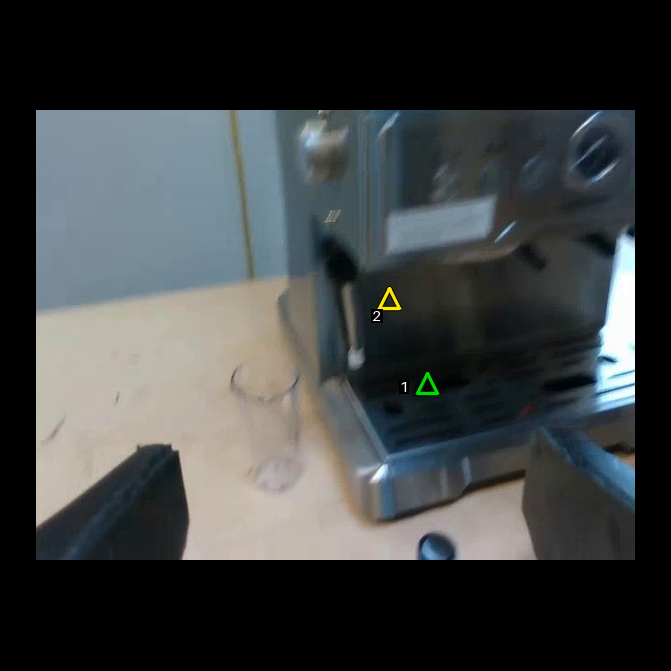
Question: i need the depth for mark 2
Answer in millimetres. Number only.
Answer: 499

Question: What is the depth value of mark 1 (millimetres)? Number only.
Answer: 520

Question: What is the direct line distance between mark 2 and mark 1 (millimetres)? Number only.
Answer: 87

